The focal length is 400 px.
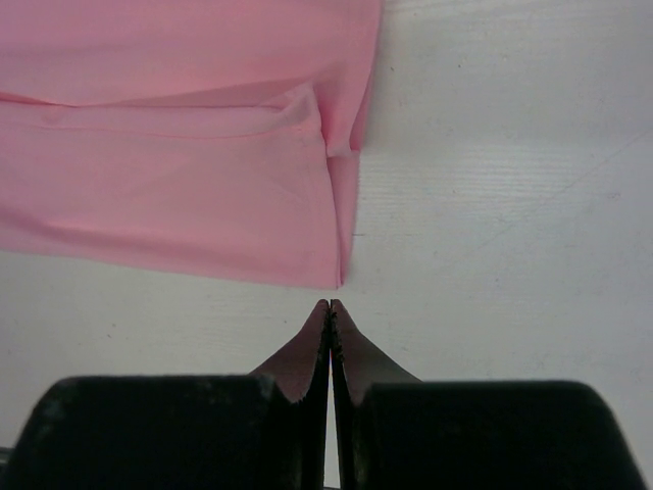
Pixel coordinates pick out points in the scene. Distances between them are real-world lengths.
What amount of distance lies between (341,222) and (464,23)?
0.424 ft

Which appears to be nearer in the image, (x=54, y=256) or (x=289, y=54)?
(x=289, y=54)

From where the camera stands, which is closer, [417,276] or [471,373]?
[417,276]

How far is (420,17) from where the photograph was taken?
0.663 feet

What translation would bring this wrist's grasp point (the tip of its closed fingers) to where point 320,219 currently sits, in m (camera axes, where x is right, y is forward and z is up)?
(-0.008, 0.112, 0.038)

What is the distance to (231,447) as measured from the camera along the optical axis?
31 mm

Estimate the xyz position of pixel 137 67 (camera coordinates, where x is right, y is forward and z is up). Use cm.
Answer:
(-11.5, 23.2, 10.7)

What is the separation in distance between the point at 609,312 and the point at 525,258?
2.73 inches

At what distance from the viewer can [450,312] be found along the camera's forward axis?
0.915 feet

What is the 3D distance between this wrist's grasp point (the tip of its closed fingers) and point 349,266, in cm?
12.7

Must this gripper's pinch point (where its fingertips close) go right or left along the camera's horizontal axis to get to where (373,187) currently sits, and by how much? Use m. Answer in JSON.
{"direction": "right", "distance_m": 0.026}

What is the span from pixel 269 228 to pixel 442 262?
0.381ft

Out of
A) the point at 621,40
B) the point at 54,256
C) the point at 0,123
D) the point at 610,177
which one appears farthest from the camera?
the point at 54,256

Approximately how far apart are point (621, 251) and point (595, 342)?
70mm

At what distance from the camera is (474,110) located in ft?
0.715

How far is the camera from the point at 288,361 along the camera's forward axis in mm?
89

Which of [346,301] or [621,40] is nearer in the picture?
[621,40]

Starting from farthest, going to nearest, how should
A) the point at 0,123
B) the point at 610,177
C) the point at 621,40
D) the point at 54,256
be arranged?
the point at 54,256
the point at 0,123
the point at 610,177
the point at 621,40

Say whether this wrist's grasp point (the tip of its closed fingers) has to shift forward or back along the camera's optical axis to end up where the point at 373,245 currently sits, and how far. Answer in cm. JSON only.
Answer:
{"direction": "forward", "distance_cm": 11.6}

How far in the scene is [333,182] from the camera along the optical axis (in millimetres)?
249

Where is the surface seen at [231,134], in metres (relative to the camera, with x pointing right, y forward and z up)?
(-0.062, 0.240, 0.070)

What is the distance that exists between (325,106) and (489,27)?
0.302 feet

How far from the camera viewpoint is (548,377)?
290 mm

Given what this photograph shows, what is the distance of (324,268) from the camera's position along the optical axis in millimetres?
278

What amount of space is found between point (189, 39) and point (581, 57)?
0.678 ft

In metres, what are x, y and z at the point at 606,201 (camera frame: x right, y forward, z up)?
(0.156, 0.228, 0.029)

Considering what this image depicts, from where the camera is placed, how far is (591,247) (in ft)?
0.793
